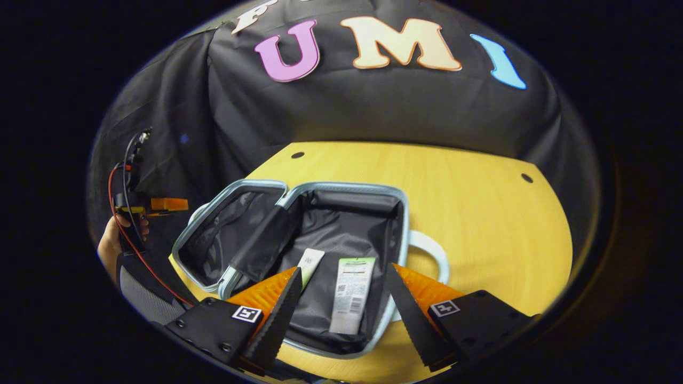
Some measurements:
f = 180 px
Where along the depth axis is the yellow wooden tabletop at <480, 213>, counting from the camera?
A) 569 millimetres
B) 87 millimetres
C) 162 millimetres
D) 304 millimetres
D)
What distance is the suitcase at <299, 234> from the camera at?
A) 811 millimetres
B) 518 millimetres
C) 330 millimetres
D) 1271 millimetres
C)
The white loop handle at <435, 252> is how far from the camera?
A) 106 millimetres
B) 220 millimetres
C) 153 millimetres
B)
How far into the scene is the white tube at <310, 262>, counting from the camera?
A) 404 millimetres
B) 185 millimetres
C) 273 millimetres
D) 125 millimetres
C)
